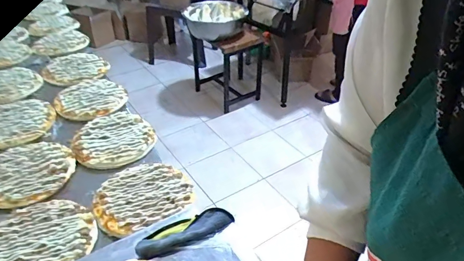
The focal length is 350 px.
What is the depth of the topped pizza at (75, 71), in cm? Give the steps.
Edge pixels: (41, 76), (108, 61)
Real span ≈ 23.5 cm
Span in pixels = √((108 − 41)² + (76 − 61)²) = 69 px
Distance = focal length × real span / span in pixels = 350 × 23.5 / 69 = 119.2 cm
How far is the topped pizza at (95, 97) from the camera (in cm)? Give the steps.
Edge pixels: (56, 111), (123, 88)
Real span ≈ 21.3 cm
Span in pixels = √((123 − 56)² + (111 − 88)²) = 71 px
Distance = focal length × real span / span in pixels = 350 × 21.3 / 71 = 105.0 cm
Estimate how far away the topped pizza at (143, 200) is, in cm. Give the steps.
Edge pixels: (97, 223), (189, 180)
Real span ≈ 21.5 cm
Span in pixels = √((189 − 97)² + (223 − 180)²) = 102 px
Distance = focal length × real span / span in pixels = 350 × 21.5 / 102 = 73.8 cm
